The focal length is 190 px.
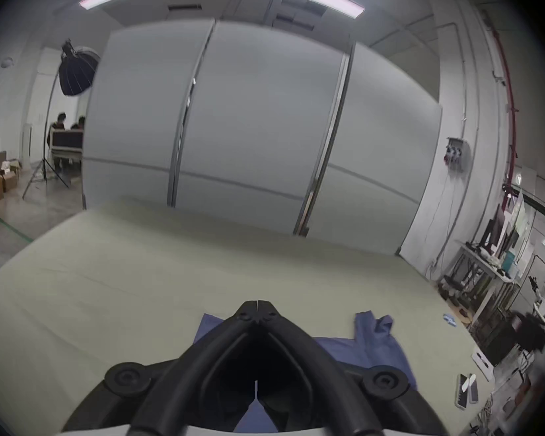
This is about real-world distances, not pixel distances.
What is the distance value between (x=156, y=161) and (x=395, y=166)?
1.87 m

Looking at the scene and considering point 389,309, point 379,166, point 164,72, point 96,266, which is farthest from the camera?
point 379,166

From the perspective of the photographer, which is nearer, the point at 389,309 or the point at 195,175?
the point at 389,309

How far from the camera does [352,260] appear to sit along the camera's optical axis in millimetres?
930

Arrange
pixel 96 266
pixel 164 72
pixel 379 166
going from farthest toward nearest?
pixel 379 166 → pixel 164 72 → pixel 96 266

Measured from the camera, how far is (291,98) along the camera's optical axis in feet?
3.60

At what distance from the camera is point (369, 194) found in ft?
4.59

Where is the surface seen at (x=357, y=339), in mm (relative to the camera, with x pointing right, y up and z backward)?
(257, -351, -439)

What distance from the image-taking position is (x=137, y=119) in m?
0.98

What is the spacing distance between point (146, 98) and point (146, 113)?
11.5 centimetres

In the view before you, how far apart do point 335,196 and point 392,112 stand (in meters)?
0.88

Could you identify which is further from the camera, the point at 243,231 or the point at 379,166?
the point at 379,166

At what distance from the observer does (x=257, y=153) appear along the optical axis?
1.21 meters

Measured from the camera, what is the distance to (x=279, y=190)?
132.0 cm

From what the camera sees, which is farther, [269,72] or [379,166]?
[379,166]

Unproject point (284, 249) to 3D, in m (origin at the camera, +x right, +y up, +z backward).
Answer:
(0.056, -0.143, -0.844)

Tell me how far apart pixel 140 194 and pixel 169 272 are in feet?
3.44

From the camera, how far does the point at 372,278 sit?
2.612ft

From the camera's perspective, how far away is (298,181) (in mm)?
1313

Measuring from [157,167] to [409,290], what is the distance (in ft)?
5.71

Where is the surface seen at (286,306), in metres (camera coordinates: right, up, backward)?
(0.046, -0.261, -0.514)

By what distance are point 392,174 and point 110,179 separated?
230.9 centimetres

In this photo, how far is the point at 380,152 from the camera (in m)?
1.28
